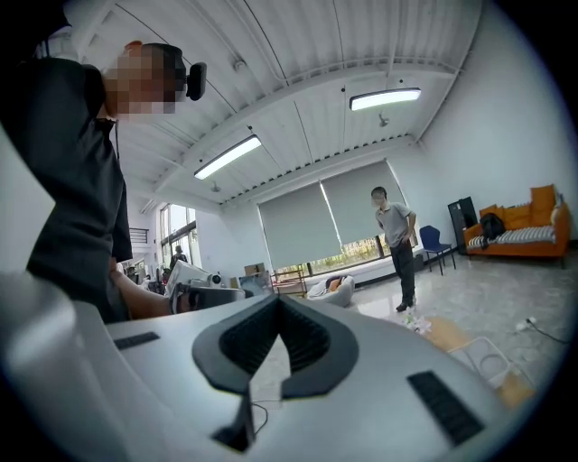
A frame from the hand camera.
From the camera, how far is the spot at pixel (404, 164)? (in meters) Number only. -> 2.45
What depth does the camera see the spot at pixel (236, 276) at? (in meters) Number only. -> 3.52
Need to know if the spot at pixel (255, 281) is further from the camera than the spot at pixel (312, 269). -> No
